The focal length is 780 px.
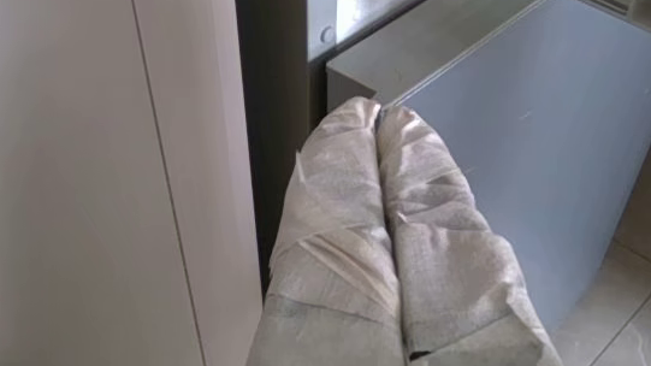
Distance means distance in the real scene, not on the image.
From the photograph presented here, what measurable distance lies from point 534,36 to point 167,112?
0.286m

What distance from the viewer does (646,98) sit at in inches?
36.59

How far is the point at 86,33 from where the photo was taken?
38.6 centimetres

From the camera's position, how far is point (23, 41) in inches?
14.26

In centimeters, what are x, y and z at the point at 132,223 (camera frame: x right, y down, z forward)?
(-12.4, 2.5, 49.1)

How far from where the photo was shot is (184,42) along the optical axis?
0.441 meters

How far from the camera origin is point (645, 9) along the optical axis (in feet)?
1.353

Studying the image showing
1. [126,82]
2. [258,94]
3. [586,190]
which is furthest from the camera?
[586,190]

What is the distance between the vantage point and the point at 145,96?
1.445ft

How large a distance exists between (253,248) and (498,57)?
236 mm

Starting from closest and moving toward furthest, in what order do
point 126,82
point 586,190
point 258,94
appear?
point 126,82, point 258,94, point 586,190

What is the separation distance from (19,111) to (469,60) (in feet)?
0.948

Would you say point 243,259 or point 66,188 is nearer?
point 66,188

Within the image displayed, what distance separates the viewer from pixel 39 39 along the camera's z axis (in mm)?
368

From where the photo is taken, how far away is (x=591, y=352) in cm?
127.9

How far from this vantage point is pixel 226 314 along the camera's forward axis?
64.5 centimetres

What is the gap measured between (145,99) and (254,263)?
224mm

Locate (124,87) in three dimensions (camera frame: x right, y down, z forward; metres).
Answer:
(-0.112, -0.053, 0.424)

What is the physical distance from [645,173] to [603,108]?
2.540 ft

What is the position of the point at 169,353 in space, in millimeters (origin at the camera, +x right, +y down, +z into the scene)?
(-125, 131, 606)

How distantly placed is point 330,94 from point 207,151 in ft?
0.287
